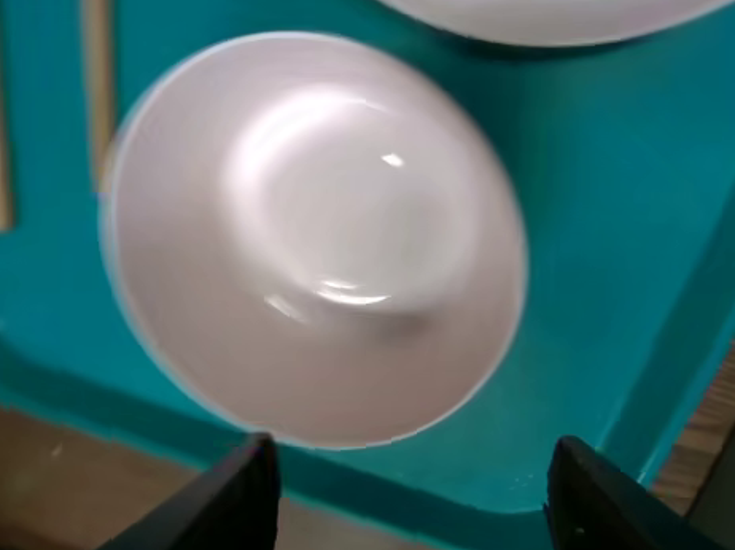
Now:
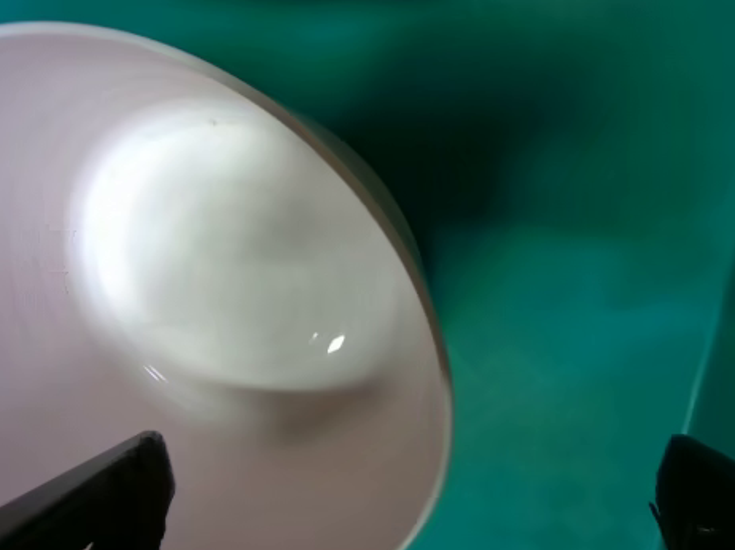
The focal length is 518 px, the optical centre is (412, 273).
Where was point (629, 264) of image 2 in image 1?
[619, 268]
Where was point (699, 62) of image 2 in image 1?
[694, 149]
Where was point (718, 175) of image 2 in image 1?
[689, 223]
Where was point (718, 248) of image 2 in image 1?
[677, 270]
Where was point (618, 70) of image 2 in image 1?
[644, 141]
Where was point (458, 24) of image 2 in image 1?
[552, 85]
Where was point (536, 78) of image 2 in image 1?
[592, 133]
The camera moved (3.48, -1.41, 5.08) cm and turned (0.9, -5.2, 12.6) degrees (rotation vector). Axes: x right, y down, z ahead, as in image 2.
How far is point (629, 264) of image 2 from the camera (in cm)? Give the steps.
Match in image 1: (619, 268)
Lens distortion: small
Without the rotation = (619, 268) rotated by (-0.9, 5.2, -12.6) degrees = (670, 224)
Parallax in x = 670 − 629 = 41 px
Pixels from centre = 670 − 412 = 258 px
Depth = (focal length × move right − pixels from centre × move ahead) ÷ parallax = (518 × 3.48 − 258 × 5.08) ÷ 41 = (1802.64 − 1310.64) ÷ 41 = 492 ÷ 41 = 12.0 cm
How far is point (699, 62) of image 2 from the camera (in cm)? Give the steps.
Match in image 1: (694, 149)
Lens distortion: small
Without the rotation = (694, 149) rotated by (-0.9, 5.2, -12.6) degrees = (721, 85)
Parallax in y = 85 − 62 = 23 px
Pixels from centre = 85 − 273 = -188 px
Depth = (focal length × move down − pixels from centre × move ahead) ÷ parallax = (518 × (-1.41) − (-188) × 5.08) ÷ 23 = (-730.38 − (-955.04)) ÷ 23 = 224.66 ÷ 23 = 9.8 cm
